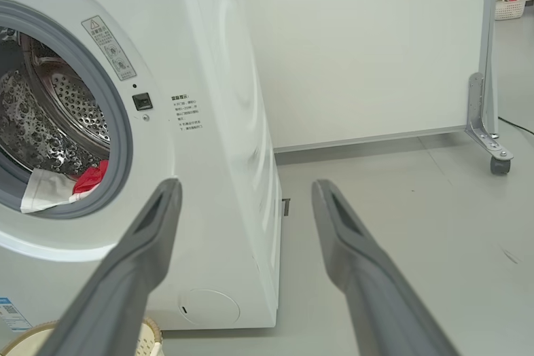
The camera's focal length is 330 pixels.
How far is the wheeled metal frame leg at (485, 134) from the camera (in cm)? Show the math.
Physical size: about 25.2 cm
Endpoints: (468, 87), (500, 174)
Size in pixels = sqrt((500 - 468)^2 + (174 - 87)^2) = 93 px
Distance = focal length * physical size / size in pixels = 330 * 25.2 / 93 = 89.4 cm
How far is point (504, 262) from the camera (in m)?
0.630
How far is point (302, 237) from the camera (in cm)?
83.8
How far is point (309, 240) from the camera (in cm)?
82.2
